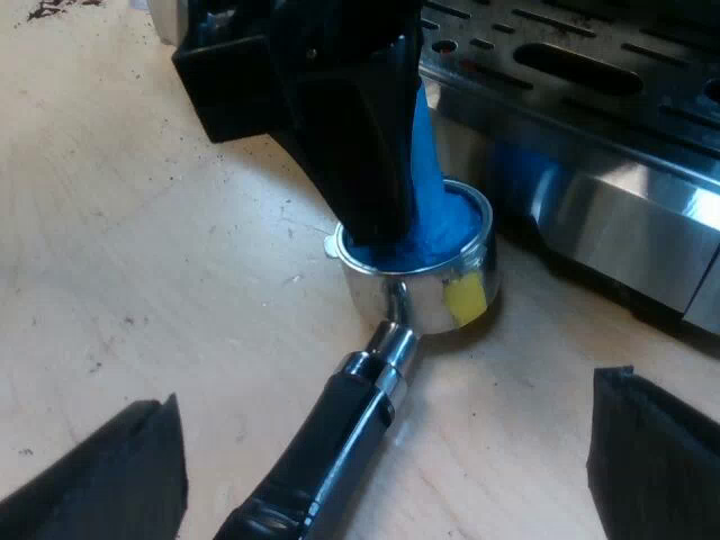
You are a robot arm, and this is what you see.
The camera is 216 mm above the table.
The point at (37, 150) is 0 mm above the table.
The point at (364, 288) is 30 mm above the table.
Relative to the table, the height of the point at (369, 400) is 25 mm.
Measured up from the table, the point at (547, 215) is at 29 mm.
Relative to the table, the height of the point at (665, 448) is 136 mm.
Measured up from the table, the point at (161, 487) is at 125 mm.
